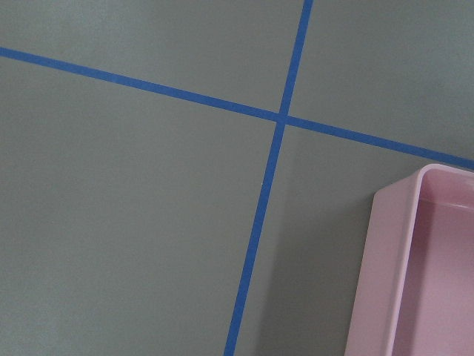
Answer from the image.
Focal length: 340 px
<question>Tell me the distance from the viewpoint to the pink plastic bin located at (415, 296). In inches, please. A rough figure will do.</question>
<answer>About 14 in</answer>
